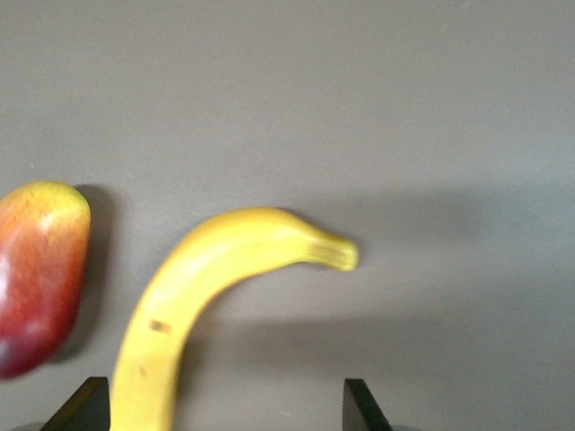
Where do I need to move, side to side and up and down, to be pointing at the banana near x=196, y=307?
Left 0.7in, then up 1.1in.

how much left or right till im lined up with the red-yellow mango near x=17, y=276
Left 4.4in.

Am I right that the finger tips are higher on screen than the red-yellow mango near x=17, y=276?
No.

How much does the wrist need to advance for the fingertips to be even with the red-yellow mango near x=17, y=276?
1.8in.

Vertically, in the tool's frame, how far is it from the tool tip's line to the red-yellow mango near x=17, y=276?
Up 1.8in.

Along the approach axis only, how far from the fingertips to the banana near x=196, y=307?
2.0in.

